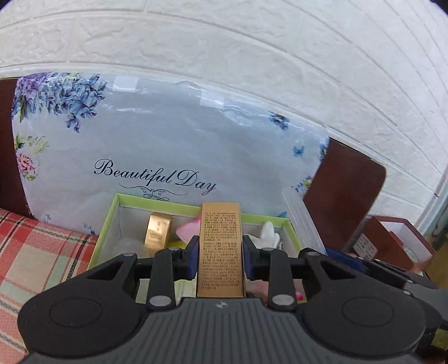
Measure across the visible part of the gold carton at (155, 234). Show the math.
Actual span ≈ 3.1 cm
Edges: (146, 232), (168, 237)
Span in pixels = sqrt((168 - 146)^2 + (237 - 232)^2) = 23 px
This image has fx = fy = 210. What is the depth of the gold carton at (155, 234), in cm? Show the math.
Distance = focal length * actual span / span in pixels = 210 * 3.1 / 23 = 28.3 cm
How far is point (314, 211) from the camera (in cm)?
35.3
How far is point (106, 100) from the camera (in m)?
0.20
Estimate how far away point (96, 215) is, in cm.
28.9
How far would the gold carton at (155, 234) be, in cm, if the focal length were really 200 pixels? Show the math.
Distance = focal length * actual span / span in pixels = 200 * 3.1 / 23 = 27.0 cm
